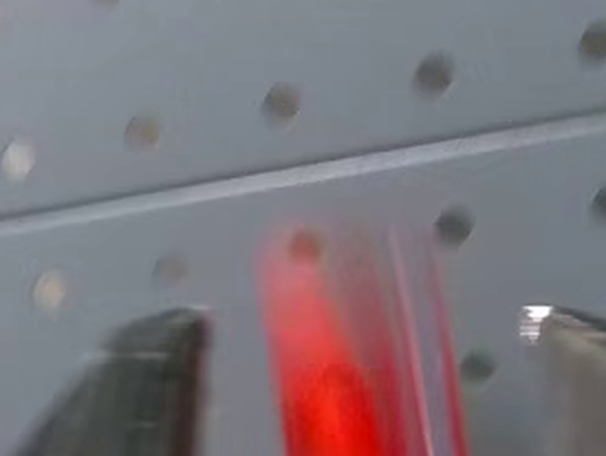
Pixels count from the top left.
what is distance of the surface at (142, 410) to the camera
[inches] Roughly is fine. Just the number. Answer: 3
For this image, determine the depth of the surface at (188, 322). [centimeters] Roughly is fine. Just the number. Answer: 9
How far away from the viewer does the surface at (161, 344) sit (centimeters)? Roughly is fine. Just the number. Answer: 9
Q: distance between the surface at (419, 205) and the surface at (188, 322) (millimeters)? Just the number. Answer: 66
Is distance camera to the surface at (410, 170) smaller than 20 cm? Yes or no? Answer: Yes
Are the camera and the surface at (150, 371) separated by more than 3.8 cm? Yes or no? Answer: Yes
